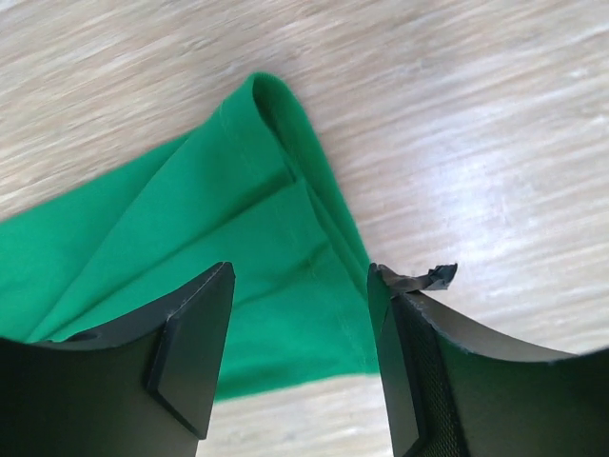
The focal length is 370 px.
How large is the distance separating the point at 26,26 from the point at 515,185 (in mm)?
253

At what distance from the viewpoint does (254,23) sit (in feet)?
0.567

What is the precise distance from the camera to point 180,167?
0.183 metres

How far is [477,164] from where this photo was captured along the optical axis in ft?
0.594

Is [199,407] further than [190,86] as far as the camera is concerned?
No

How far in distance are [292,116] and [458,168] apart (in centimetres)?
8.5

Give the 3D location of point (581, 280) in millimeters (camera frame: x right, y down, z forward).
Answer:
(144, 27, 192)

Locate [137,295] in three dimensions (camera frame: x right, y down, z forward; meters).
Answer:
(-0.092, 0.037, 0.203)

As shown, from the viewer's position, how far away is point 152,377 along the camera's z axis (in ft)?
0.253

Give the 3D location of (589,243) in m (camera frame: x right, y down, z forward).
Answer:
(0.143, 0.008, 0.186)

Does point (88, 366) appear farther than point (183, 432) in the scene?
No

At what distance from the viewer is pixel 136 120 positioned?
190mm

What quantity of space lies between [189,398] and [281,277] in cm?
10.6

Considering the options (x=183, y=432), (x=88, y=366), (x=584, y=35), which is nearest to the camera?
(x=88, y=366)

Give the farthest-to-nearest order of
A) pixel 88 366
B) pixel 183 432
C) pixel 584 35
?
1. pixel 584 35
2. pixel 183 432
3. pixel 88 366

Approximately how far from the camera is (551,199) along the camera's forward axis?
18.2 centimetres

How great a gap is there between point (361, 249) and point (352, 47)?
9.9 cm

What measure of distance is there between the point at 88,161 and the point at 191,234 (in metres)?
0.071

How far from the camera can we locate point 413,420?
0.083 meters

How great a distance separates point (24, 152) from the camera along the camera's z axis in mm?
200

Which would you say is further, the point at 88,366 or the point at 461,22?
the point at 461,22

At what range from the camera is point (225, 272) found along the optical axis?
0.433ft

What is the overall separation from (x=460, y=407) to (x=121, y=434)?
60 millimetres
